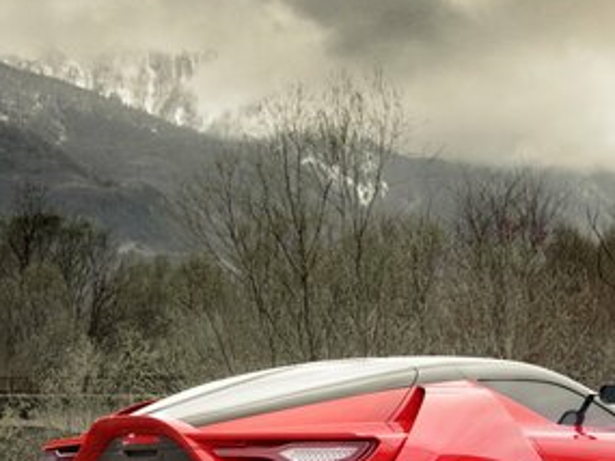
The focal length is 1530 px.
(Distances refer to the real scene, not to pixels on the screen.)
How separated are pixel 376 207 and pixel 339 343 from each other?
3528 mm

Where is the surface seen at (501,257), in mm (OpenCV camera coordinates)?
(4722, 656, 37054)

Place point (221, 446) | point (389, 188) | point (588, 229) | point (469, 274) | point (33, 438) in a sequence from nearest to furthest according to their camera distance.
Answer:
point (221, 446)
point (389, 188)
point (469, 274)
point (33, 438)
point (588, 229)

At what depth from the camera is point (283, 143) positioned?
111 feet

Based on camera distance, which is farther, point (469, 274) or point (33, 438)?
point (33, 438)

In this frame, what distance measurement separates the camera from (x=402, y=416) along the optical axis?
6.76 meters

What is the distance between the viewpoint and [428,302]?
112ft

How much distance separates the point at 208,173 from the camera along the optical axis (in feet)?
113

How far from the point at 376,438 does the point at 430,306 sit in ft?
91.0

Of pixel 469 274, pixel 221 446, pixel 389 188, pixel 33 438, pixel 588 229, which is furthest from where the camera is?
pixel 588 229

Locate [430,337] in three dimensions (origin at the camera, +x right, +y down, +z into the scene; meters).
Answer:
(2.69, 2.34, 33.32)

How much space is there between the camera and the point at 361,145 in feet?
110

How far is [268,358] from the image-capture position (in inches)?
1334

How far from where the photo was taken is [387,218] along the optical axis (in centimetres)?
3612

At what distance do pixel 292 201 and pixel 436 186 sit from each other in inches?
366

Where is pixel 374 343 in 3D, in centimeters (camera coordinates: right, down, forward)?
(142, 241, 3240)

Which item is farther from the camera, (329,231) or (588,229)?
(588,229)

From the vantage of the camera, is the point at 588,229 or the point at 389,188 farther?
the point at 588,229

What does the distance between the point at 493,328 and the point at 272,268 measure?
551cm

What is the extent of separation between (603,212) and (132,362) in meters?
38.3

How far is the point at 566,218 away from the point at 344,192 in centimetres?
4377

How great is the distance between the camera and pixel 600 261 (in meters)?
69.0

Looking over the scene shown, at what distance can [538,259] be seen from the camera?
1539 inches
